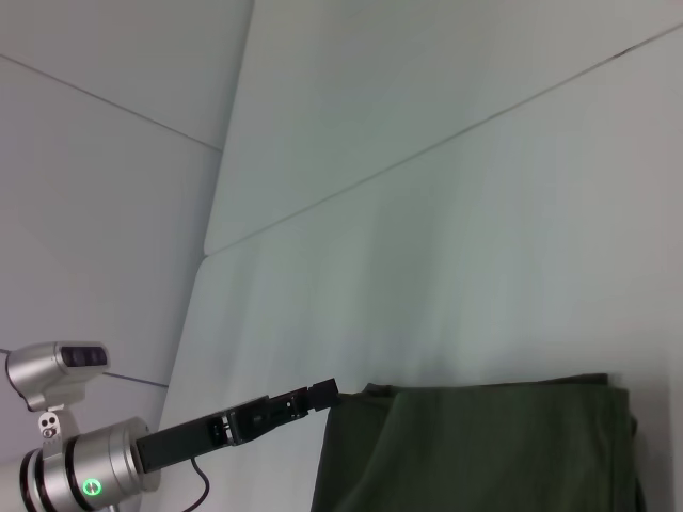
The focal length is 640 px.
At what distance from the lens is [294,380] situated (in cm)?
64.9

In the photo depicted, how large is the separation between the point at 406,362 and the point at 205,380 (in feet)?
1.411

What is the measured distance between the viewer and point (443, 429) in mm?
401

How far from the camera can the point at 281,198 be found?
32.11 inches

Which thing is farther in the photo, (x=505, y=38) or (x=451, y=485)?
(x=505, y=38)

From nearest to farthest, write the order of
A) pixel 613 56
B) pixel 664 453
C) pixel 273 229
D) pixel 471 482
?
pixel 664 453, pixel 471 482, pixel 613 56, pixel 273 229

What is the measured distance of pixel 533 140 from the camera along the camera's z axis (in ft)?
1.529

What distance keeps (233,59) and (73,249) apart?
0.444 meters

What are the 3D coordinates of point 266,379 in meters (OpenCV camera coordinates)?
(-0.090, 0.132, 0.705)

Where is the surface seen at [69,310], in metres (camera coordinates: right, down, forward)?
(-0.396, 0.076, 0.928)

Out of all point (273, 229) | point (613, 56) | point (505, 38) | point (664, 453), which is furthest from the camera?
point (273, 229)

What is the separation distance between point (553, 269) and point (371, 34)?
0.433 metres

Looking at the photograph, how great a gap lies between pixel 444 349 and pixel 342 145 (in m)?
0.318

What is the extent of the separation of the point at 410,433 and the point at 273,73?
0.713m

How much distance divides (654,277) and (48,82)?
90.1 cm

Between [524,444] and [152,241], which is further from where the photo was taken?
[152,241]

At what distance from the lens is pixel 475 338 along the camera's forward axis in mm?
451

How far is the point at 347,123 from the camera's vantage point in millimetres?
721

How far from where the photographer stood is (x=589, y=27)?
456mm

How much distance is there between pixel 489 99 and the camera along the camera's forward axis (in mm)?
522

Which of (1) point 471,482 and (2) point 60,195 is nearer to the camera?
(1) point 471,482

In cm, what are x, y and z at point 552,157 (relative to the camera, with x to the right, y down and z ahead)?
(13.9, -6.9, 44.5)

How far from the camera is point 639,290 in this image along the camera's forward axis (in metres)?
0.358
